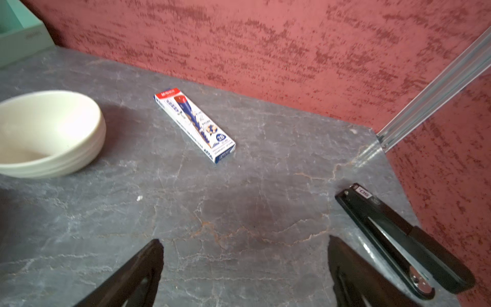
Measured sideways from the fingers, the position of the cream bowl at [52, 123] is 0.266 m to the left.
In the pointing direction, the distance still to close between the jaws and the cream bowl is 0.164 m.
